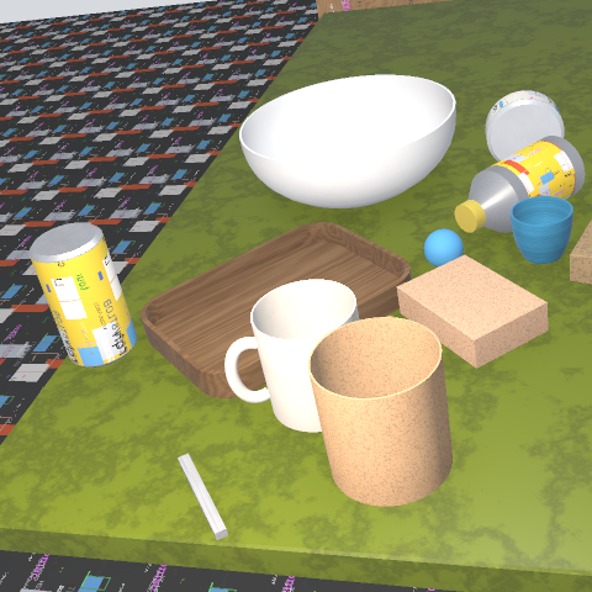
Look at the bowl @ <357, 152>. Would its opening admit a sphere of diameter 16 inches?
no
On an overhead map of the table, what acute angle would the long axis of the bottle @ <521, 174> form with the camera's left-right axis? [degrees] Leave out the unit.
36
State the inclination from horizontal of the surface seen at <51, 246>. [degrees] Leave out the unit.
0
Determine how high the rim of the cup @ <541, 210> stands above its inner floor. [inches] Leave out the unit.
2
